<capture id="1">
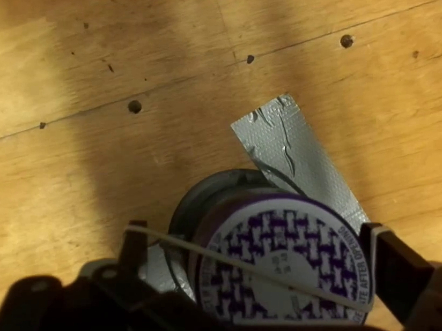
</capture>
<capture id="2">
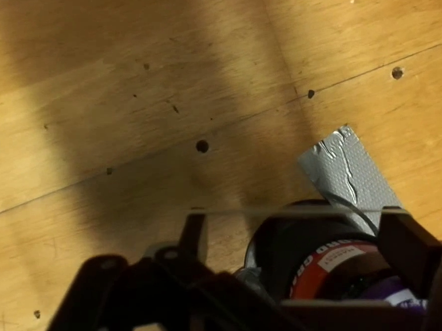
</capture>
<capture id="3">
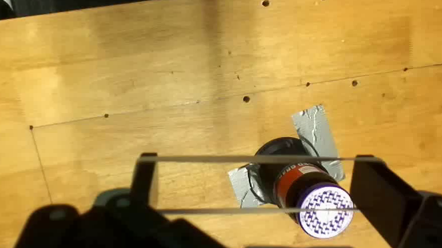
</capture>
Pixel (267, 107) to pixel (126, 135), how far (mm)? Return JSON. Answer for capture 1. {"result_mm": 102}
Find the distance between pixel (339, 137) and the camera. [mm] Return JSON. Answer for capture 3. {"result_mm": 560}
